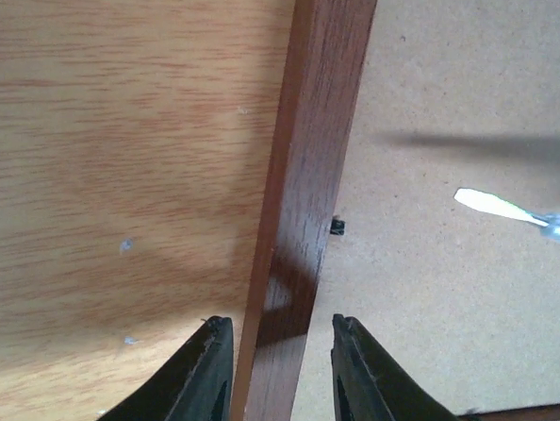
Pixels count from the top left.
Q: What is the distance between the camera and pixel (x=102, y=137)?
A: 88 millimetres
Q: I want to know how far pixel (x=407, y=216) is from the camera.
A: 110 millimetres
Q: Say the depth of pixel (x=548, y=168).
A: 120 millimetres
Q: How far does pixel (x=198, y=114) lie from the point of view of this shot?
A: 93 millimetres
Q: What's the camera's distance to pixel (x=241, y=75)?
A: 93 millimetres
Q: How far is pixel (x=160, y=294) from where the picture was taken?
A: 104 millimetres
